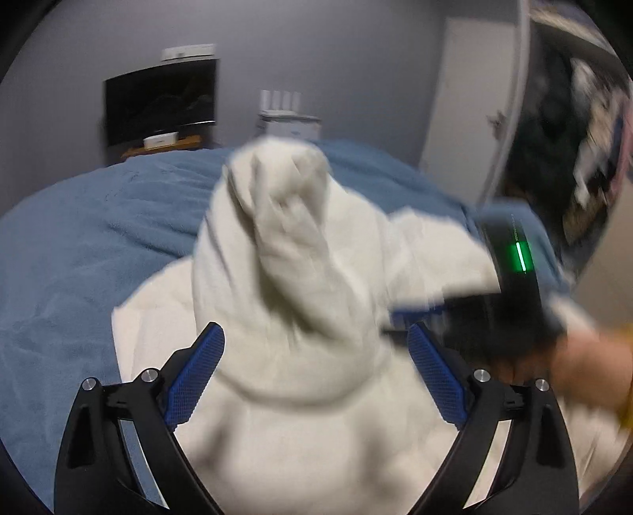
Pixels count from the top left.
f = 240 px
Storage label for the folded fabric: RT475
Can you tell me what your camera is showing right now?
A white piece of cloth lies bunched up on a blue-covered bed in a bedroom, with my gripper jaws in front and another hand-held black device at the right.
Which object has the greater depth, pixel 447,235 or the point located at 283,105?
the point located at 283,105
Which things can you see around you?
Bed, white cloth, dark screen, door, hanging clothes, black hand-held device, part of a person's hand
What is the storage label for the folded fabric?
RT475
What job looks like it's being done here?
It looks like a piece of cloth is being handled, perhaps to fold it.
